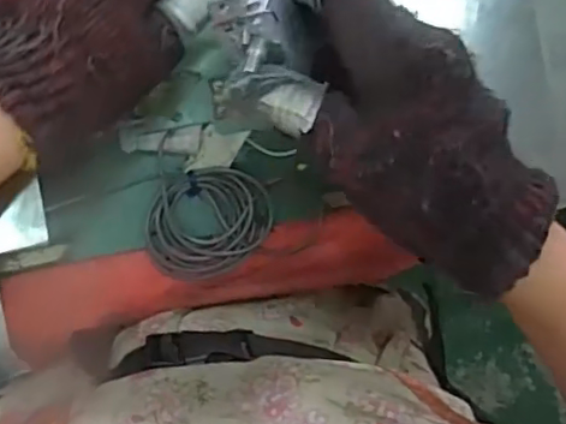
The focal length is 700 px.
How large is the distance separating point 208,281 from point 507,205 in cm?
21.5

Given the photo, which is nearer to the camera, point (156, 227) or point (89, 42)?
point (89, 42)

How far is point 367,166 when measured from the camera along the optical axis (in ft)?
0.895

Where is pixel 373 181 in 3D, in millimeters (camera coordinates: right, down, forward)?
(35, -12, 273)

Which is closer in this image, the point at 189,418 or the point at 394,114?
the point at 394,114

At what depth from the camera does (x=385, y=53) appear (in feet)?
0.882

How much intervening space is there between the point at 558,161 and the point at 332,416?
30.6cm

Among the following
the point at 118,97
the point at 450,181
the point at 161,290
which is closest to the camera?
the point at 450,181

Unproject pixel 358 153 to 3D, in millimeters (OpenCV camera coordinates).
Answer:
(30, -23, 274)

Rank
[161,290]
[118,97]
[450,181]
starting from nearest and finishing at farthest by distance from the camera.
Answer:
[450,181], [118,97], [161,290]

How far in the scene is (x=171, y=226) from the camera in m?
0.442

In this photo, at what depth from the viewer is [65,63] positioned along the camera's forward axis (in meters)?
0.283

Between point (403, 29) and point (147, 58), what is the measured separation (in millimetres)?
113

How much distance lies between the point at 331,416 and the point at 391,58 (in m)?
0.146

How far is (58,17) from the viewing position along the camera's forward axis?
285 mm

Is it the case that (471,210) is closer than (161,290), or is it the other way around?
(471,210)

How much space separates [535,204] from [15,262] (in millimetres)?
309

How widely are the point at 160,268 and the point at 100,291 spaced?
4.0 cm

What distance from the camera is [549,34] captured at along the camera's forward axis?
1.689 feet

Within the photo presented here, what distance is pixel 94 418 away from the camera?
1.002 feet

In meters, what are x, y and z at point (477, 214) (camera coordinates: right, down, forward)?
(0.074, 0.000, 0.270)

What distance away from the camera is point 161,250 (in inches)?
17.42

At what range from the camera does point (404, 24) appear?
26.7 centimetres
